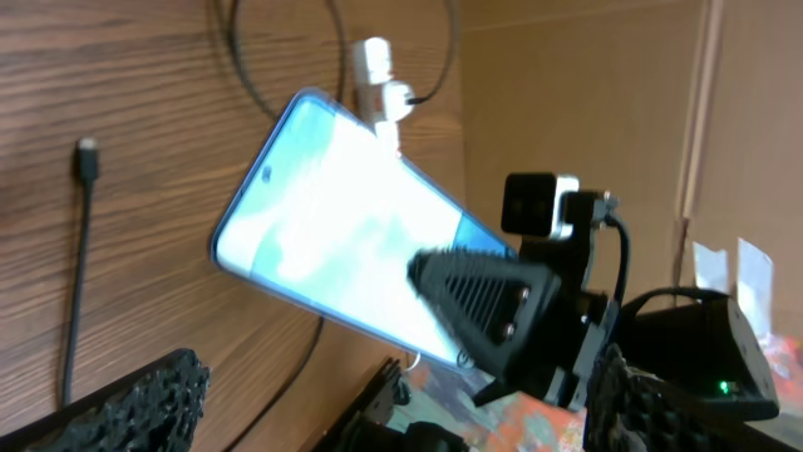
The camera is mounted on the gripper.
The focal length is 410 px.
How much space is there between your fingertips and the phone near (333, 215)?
about 92 millimeters
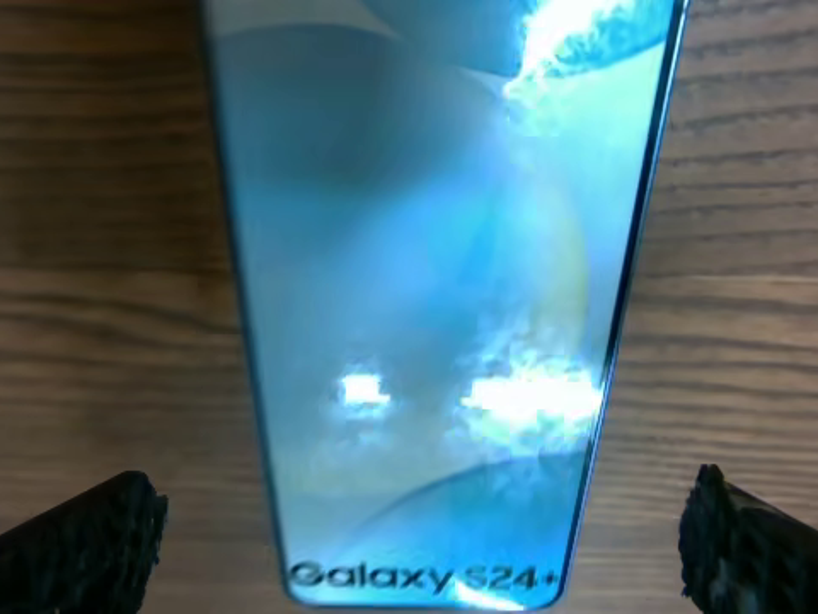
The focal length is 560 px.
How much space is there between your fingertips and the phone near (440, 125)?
about 64 millimeters
